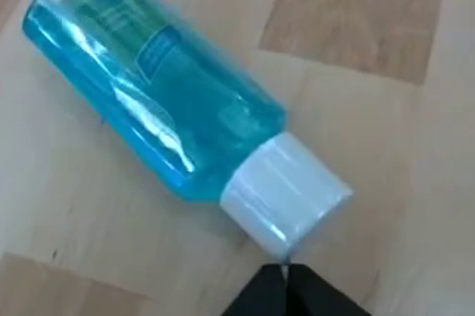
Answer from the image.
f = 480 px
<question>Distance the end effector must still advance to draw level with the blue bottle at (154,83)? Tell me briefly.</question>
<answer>Something like 1.2 cm.</answer>
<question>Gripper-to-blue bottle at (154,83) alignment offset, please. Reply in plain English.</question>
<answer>Needs 2.9 cm left and 4.3 cm up to point at the blue bottle at (154,83).</answer>
